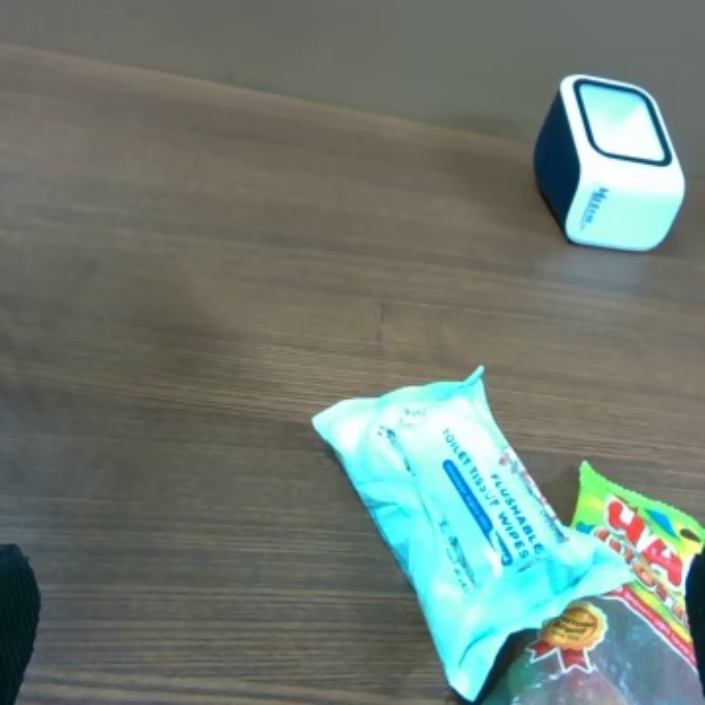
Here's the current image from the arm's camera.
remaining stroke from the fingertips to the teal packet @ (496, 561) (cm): 9.7
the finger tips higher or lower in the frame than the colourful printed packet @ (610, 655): higher
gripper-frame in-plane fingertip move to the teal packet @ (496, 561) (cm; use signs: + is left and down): [-4.6, 9.0]
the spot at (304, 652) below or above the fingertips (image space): below
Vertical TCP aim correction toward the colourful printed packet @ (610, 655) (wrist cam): down
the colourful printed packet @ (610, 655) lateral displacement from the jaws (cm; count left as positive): -8.4
